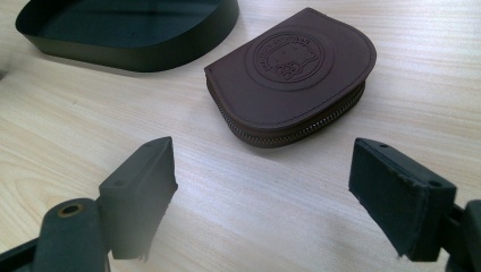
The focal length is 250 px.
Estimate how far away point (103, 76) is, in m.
0.249
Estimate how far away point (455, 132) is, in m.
0.146
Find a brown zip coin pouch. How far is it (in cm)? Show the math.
Pixel: (286, 83)
Opposite edges: (226, 119), (366, 37)
Size in pixels = √((366 - 226)² + (119 - 37)²) = 162 px
Actual size ≈ 10.8 cm
Distance from the camera = focal length · actual size / size in pixels = 250 · 10.8 / 162 = 16.7 cm
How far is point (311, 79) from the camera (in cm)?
15.5
